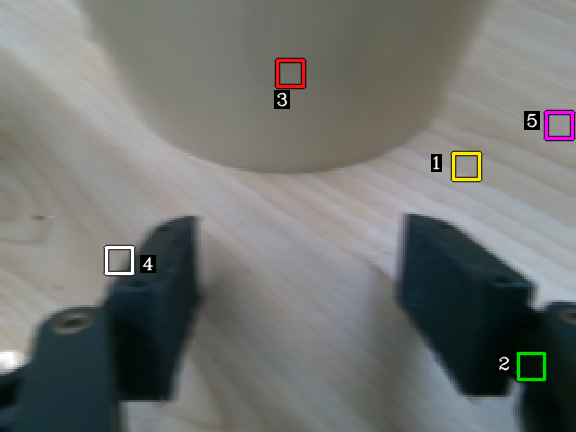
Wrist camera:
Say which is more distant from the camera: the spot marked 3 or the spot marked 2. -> The spot marked 3.
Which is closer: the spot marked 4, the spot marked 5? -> The spot marked 4.
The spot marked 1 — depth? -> 13 centimetres.
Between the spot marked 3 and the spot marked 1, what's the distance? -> 7 centimetres.
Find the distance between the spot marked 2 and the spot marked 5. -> 11 centimetres.
